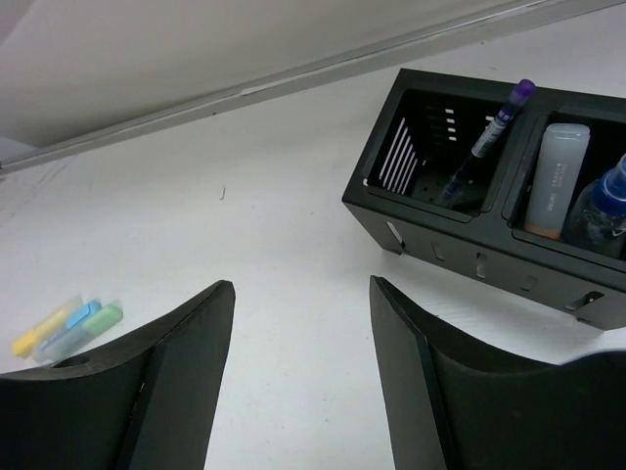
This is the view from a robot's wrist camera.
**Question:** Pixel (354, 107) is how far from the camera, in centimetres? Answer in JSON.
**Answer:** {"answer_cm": 43.4}

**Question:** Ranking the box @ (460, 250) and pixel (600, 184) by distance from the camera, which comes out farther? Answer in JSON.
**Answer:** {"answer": "box @ (460, 250)"}

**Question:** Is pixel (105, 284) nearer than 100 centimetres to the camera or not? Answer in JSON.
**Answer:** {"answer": true}

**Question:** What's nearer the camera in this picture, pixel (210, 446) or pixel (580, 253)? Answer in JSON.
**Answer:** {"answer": "pixel (580, 253)"}

